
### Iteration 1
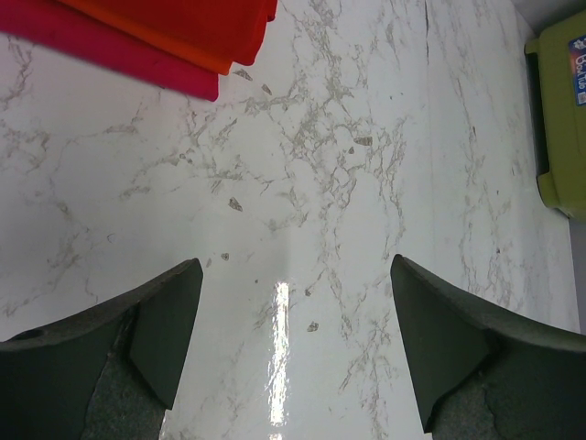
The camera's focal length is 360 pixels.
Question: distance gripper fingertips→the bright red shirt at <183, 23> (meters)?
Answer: Approximately 0.126 meters.


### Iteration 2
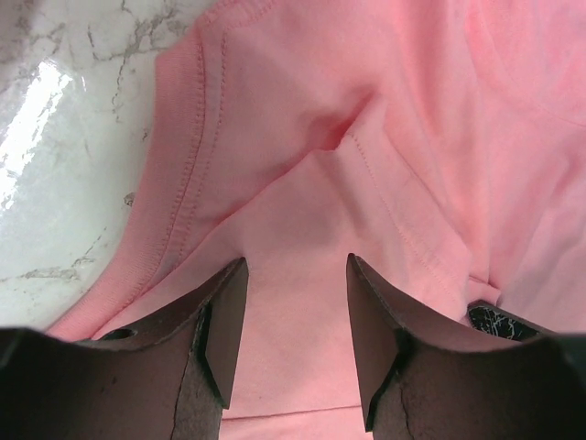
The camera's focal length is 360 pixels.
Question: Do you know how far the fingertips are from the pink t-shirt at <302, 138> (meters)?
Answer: Approximately 0.052 meters.

